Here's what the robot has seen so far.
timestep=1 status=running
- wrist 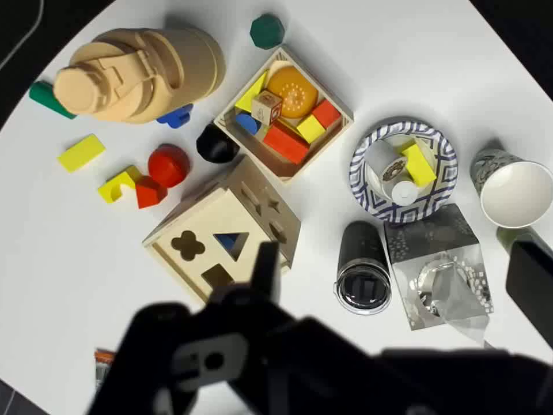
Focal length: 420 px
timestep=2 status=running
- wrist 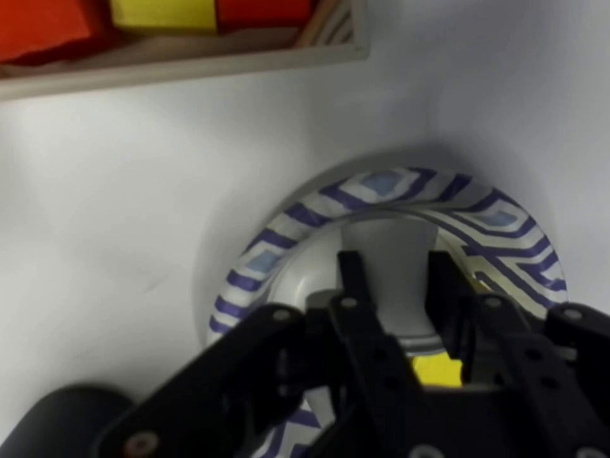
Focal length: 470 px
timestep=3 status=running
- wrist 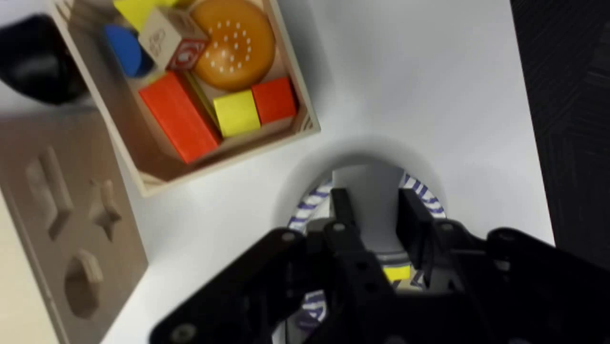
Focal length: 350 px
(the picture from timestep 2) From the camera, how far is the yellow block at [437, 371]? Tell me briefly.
Depth: 18.8 centimetres.
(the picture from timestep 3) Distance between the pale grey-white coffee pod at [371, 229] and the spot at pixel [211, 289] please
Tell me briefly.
Best guess: 8.1 centimetres.
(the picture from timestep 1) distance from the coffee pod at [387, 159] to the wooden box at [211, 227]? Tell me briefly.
Approximately 24.9 centimetres.
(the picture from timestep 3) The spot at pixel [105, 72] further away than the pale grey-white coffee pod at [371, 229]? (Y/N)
Y
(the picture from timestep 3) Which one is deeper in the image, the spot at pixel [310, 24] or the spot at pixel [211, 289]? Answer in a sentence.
The spot at pixel [310, 24], it's more distant.
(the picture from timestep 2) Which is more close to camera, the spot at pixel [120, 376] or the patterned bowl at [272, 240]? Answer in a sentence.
That's the patterned bowl at [272, 240].
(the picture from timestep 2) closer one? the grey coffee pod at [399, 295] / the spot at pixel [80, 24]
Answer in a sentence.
The spot at pixel [80, 24] is closest.
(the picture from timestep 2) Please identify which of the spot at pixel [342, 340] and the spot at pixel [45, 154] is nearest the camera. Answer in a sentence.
The spot at pixel [342, 340] is the nearer one.
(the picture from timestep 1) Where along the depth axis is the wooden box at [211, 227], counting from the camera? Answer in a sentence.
Its depth is about 55.9 centimetres.
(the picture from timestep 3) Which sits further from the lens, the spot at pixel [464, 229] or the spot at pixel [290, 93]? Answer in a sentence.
My answer is the spot at pixel [290, 93].
